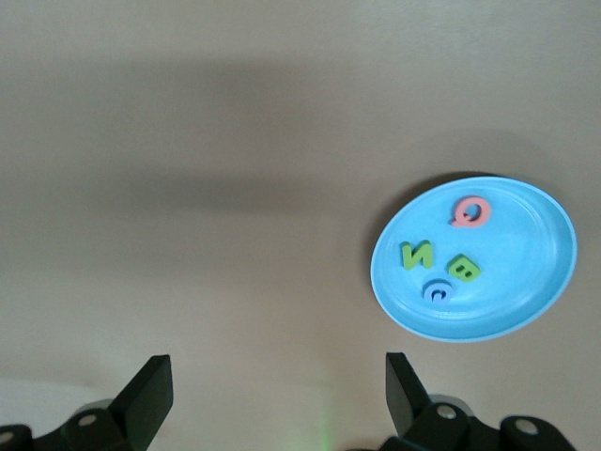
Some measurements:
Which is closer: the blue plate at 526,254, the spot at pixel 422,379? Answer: the blue plate at 526,254
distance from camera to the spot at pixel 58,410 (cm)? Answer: 60 cm
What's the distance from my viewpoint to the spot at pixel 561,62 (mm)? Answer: 299 mm
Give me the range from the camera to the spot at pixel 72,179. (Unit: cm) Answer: 40 cm
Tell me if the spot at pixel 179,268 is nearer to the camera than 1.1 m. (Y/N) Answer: Y
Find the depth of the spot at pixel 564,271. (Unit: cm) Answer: 37 cm
